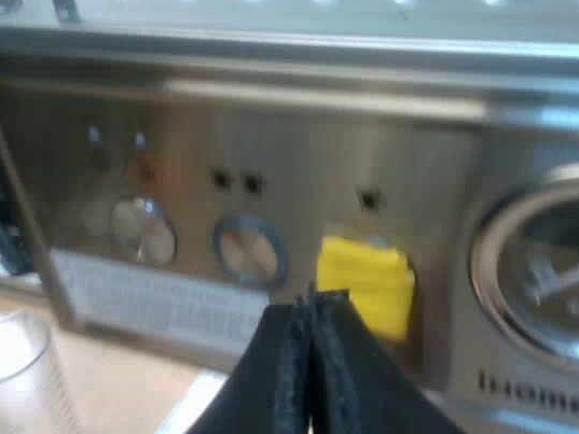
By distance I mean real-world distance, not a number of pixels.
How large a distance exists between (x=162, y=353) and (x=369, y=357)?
0.430 metres

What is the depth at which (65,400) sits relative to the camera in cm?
40.4

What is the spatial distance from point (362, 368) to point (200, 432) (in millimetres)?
24

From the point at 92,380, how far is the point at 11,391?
139 millimetres

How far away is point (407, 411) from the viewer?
8.0 centimetres

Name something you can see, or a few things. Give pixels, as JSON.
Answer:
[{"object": "yellow button", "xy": [366, 282]}]

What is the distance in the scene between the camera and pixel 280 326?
10.2cm

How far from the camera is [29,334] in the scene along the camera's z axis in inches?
15.37

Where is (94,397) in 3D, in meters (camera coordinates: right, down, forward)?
(-0.141, 0.131, 0.482)

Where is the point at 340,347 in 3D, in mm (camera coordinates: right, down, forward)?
(7, 19, 95)

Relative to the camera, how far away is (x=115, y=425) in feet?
1.507

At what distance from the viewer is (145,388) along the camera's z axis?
48.4cm

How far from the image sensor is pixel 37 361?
370mm

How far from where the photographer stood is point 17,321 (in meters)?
0.398
